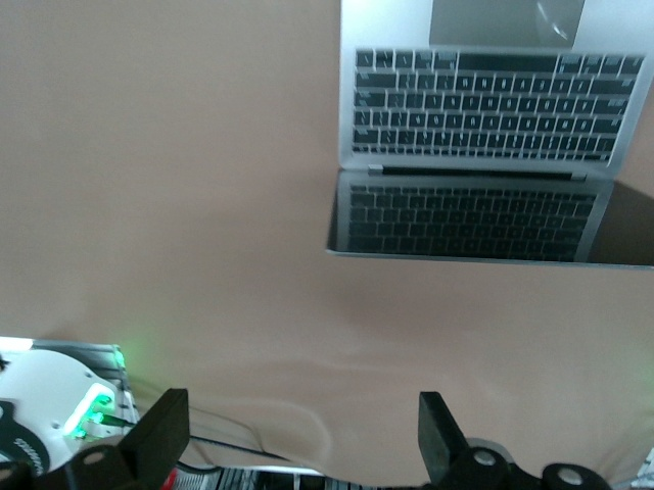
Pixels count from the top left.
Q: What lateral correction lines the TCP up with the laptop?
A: right by 17.2 centimeters
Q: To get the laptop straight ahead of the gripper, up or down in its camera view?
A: up
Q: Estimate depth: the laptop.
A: 40.3 centimeters
